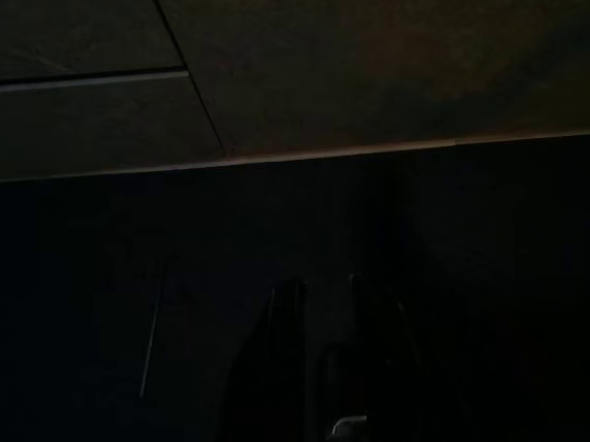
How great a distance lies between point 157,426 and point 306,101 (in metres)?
0.51

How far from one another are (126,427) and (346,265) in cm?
40.4

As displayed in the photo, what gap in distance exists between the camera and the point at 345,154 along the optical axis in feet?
2.30

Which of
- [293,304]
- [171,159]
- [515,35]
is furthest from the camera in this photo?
[171,159]

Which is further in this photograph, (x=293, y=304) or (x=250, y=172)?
(x=250, y=172)

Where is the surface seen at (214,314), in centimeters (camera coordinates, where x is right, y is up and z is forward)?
(-12.7, -14.8, 66.7)

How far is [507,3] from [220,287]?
0.53 metres

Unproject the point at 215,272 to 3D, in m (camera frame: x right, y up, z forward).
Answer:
(-0.128, -0.083, 0.682)

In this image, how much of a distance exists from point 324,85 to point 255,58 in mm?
93

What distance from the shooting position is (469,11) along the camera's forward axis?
351 mm

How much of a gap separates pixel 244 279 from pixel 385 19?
451 mm

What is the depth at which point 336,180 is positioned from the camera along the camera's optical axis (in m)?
0.69

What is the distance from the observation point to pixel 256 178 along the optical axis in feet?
2.28

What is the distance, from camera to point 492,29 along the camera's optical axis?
1.235 ft

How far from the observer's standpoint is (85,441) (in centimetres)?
61.2

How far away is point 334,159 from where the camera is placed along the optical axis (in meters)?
0.70

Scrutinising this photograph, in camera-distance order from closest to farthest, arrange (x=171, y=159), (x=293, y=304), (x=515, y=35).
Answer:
(x=293, y=304) < (x=515, y=35) < (x=171, y=159)

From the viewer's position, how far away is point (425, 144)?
0.69m

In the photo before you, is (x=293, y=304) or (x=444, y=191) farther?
(x=444, y=191)

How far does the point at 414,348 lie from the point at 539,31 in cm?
43.0

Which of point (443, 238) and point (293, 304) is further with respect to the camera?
point (443, 238)

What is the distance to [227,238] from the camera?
696 mm

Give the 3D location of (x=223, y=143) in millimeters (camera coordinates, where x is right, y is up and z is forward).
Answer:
(-104, 113, 614)
